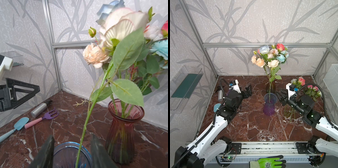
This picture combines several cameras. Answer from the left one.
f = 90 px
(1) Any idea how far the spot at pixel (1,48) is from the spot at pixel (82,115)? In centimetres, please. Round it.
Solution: roughly 63 cm
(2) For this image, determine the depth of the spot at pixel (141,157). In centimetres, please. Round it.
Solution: roughly 40 cm
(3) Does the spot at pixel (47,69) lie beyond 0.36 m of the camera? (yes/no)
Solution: yes
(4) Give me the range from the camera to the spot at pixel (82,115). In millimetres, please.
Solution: roughly 604 mm
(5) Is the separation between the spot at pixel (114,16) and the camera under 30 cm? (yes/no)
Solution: yes
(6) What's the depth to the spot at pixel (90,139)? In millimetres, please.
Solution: roughly 458 mm
